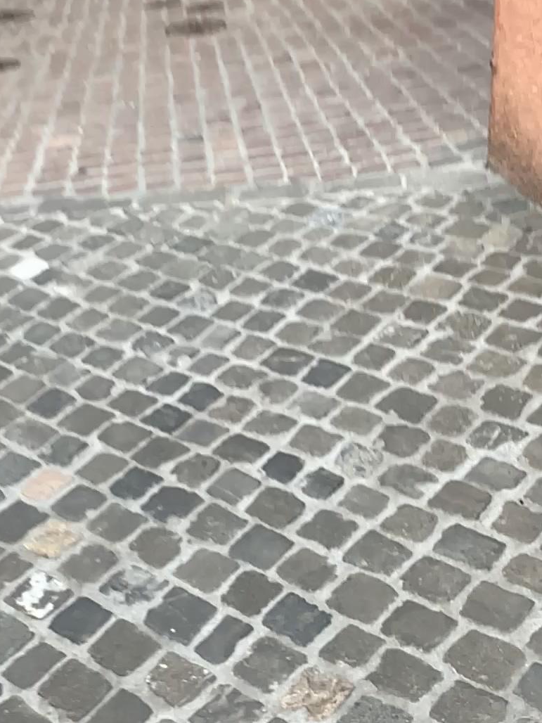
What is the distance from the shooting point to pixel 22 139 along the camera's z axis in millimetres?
4233

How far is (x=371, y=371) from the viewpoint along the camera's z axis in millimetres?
2498

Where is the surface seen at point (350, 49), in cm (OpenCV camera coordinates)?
(33, -129, 468)

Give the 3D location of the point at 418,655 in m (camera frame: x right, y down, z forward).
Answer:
(0.23, 0.46, 1.78)

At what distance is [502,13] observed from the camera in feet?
9.70

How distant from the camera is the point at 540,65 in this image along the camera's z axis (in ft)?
9.51

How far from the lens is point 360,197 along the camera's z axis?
3327 mm

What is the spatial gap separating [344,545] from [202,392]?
62 cm

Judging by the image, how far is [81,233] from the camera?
3.29m

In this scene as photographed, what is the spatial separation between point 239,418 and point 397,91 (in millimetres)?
2127

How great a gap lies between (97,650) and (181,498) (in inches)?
16.0

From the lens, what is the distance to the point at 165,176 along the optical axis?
374cm

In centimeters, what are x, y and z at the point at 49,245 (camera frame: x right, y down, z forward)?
(-65, -34, 325)

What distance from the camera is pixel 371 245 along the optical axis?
9.95ft

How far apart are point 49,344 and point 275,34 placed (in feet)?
8.89

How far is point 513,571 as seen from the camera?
1921mm
